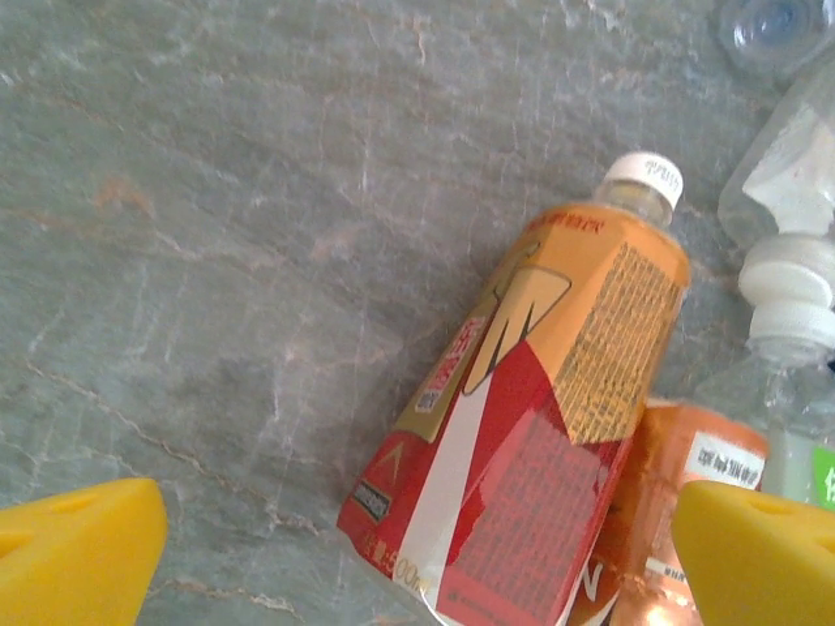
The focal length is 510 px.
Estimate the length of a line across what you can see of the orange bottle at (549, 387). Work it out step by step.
Actual size ≈ 6.4 cm
Edge pixels: (460, 329), (630, 440)
Apparent size = √((630 - 460)² + (440 - 329)²) = 203 px
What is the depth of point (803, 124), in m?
0.245
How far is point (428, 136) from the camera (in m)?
0.218
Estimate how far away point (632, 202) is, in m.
0.193
